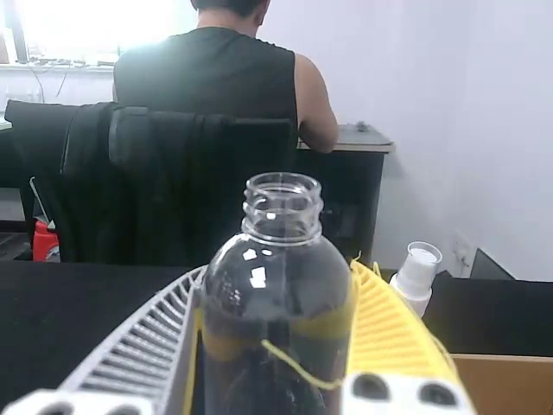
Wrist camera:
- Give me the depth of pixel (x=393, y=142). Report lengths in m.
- About 1.642 m.
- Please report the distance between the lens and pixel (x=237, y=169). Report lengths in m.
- About 0.649 m.
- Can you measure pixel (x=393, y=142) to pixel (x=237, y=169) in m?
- About 1.167 m.
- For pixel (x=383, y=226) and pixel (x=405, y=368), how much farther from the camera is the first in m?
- About 1.795 m.
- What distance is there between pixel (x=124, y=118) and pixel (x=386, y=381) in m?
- About 0.621 m.
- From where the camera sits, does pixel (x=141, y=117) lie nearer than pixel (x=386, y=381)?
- Nope.
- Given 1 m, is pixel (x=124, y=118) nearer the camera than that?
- Yep.
